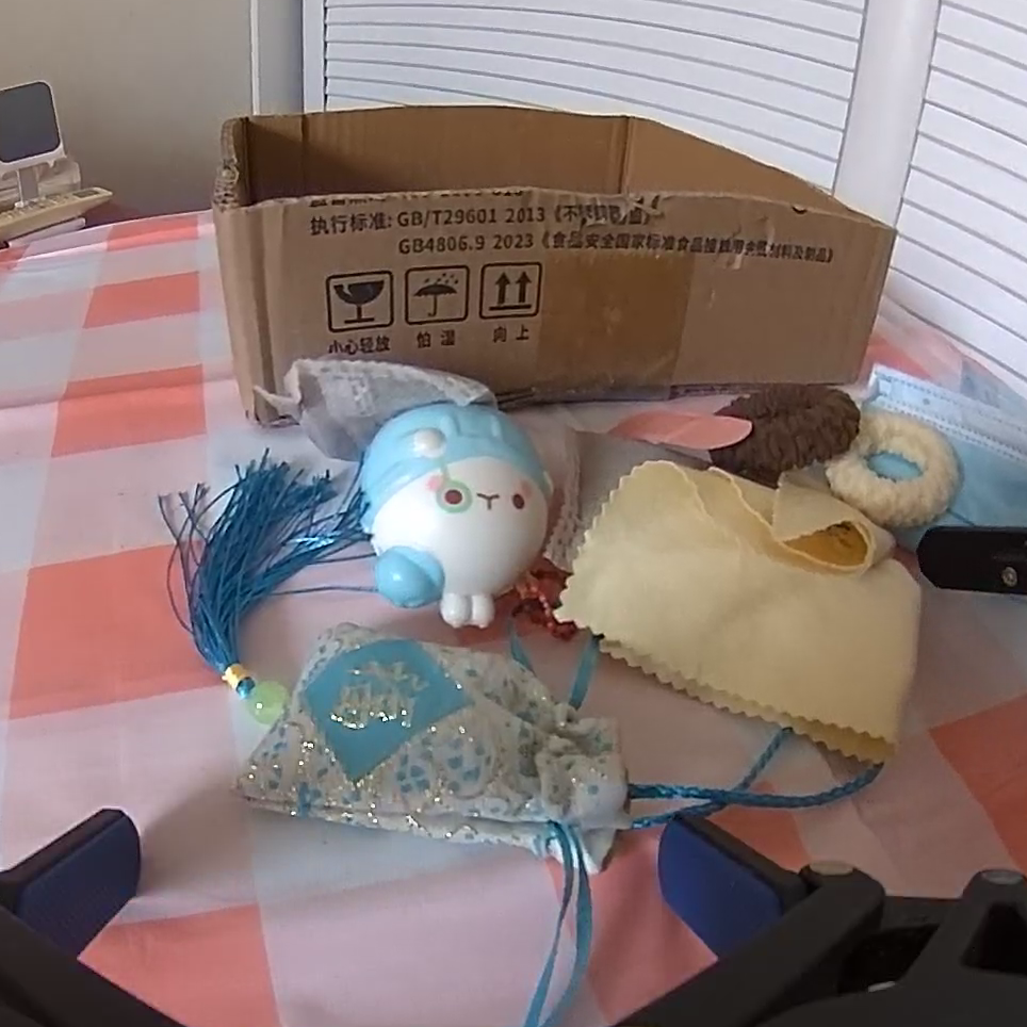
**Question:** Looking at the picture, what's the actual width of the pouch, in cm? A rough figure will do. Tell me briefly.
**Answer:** roughly 4 centimetres

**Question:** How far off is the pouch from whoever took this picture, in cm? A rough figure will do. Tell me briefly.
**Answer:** About 14 centimetres from the camera.

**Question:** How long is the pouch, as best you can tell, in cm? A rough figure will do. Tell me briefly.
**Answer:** 7 centimetres or so.

